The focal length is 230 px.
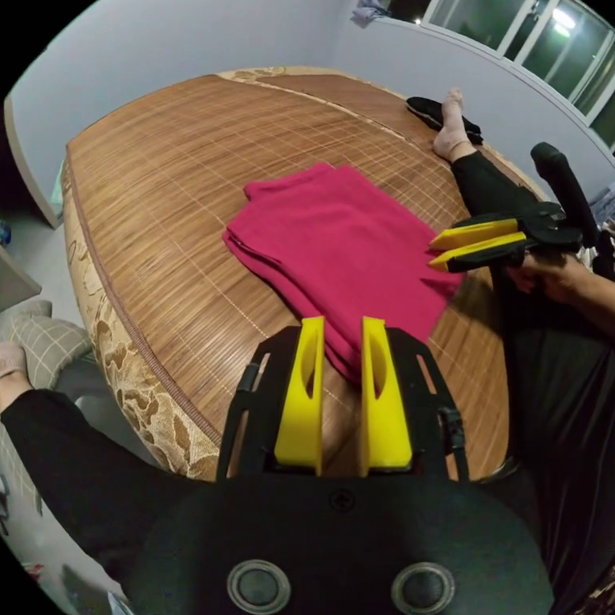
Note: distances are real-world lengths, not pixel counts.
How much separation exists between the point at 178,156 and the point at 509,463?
0.945 meters

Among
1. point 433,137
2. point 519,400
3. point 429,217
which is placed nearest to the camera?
point 519,400

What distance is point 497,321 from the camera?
34.0 centimetres

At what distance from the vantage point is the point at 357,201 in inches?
15.26

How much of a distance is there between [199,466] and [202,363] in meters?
0.122

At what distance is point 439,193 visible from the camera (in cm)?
49.1

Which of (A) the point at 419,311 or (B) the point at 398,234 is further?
(B) the point at 398,234

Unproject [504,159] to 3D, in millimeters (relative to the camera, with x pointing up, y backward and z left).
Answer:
(969, -879, -1166)

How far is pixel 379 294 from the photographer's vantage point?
1.030 feet

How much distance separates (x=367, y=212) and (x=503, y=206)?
363 millimetres

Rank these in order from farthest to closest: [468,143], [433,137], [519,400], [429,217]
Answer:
1. [433,137]
2. [468,143]
3. [429,217]
4. [519,400]

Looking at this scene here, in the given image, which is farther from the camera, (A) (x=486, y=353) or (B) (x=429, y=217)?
(B) (x=429, y=217)

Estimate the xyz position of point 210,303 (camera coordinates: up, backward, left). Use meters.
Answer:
(0.006, -0.290, 0.129)

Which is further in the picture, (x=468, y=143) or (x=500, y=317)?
(x=468, y=143)

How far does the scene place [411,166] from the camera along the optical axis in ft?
1.746

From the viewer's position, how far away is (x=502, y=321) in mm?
342

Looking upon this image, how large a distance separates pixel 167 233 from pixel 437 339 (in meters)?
0.469

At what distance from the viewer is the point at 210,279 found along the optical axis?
1.005 ft

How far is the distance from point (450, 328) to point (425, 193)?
0.363 m

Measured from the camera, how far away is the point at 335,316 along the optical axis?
28.2 centimetres

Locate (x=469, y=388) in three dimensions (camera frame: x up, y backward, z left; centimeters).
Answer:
(-12.3, -27.7, -24.8)

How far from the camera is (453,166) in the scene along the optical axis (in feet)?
1.851

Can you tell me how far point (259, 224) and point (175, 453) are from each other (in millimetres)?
323
